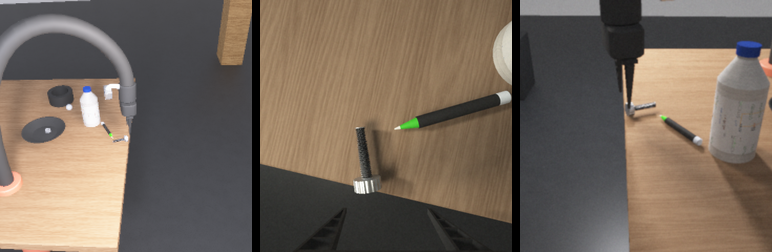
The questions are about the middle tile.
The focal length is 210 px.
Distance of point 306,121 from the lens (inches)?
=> 8 in.
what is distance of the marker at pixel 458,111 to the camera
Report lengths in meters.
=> 0.18 m.
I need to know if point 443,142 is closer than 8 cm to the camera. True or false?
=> False.
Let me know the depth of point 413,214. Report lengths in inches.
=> 33 in.
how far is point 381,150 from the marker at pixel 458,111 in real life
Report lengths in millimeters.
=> 76 mm.
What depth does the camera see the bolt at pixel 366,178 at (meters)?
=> 0.17 m.
